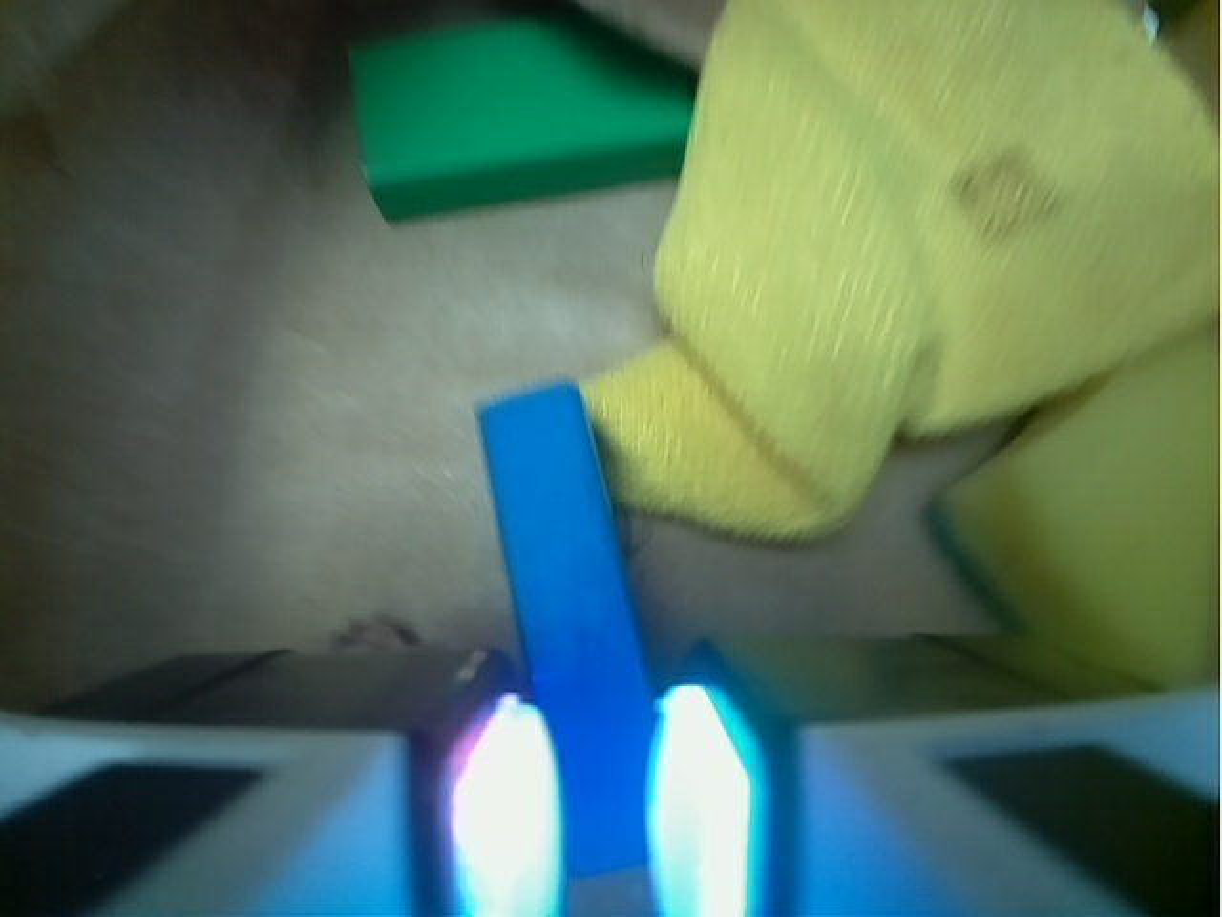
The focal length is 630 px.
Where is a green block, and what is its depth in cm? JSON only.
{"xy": [510, 109], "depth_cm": 11.3}
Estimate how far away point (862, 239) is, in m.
0.091
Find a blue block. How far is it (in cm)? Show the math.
Pixel: (592, 692)
Edge pixels: (523, 641), (633, 618)
Span in pixels = √((633 - 523)² + (641 - 618)²) = 112 px
Real span ≈ 1.5 cm
Depth = focal length × real span / span in pixels = 630 × 1.5 / 112 = 8.4 cm
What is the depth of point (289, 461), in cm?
11.5
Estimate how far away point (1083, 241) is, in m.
0.099
